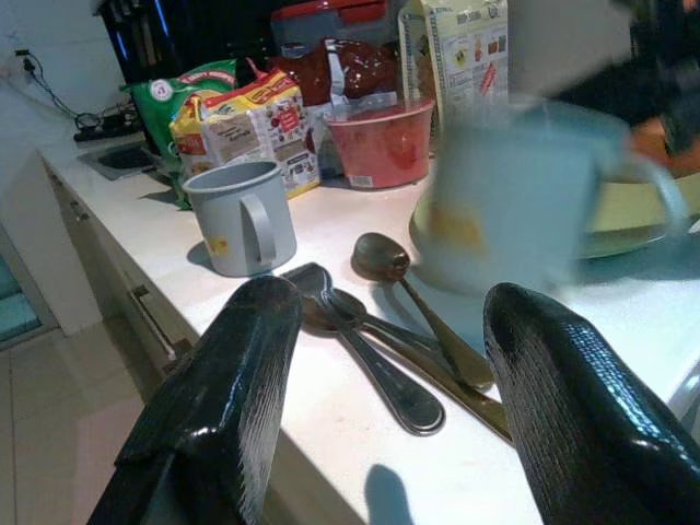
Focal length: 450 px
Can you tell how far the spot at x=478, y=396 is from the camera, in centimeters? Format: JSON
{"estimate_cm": 21.3}
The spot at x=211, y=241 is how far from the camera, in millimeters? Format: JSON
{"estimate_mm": 372}
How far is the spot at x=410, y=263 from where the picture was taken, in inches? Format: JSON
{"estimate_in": 13.6}
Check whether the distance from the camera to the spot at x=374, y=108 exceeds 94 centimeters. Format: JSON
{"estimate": false}
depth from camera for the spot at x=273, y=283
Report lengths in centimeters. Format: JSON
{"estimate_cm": 9.5}
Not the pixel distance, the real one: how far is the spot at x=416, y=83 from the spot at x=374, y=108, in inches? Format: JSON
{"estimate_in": 2.6}
